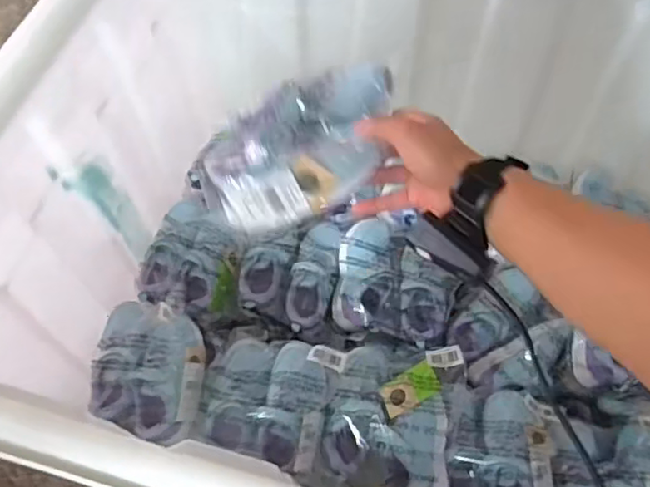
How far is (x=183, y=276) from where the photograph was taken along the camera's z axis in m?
0.953

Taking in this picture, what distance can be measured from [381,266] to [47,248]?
0.465 meters

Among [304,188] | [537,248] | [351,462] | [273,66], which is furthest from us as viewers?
[273,66]

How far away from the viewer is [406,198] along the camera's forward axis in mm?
565

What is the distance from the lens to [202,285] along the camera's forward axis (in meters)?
0.957

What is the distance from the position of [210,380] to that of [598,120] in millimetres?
692

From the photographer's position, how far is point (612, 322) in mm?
382

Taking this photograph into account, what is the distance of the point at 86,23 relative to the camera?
757 mm

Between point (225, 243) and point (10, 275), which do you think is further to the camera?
point (225, 243)

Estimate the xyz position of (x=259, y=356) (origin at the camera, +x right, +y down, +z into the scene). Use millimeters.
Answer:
(-93, 159, 853)

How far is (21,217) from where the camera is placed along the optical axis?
714 mm

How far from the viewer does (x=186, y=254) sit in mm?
955

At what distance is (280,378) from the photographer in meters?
0.808

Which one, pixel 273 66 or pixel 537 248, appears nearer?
pixel 537 248

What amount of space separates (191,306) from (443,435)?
41.2cm

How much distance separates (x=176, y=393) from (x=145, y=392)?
0.044 m

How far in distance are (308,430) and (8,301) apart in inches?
15.76

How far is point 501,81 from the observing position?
905 mm

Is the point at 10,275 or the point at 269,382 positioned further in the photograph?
the point at 269,382

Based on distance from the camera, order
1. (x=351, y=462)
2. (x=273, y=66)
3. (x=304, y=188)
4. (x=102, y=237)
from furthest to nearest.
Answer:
(x=273, y=66)
(x=102, y=237)
(x=351, y=462)
(x=304, y=188)

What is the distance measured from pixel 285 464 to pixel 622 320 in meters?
0.525

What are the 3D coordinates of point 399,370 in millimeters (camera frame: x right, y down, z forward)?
(104, 176, 841)

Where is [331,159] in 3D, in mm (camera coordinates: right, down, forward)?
(6, -79, 568)
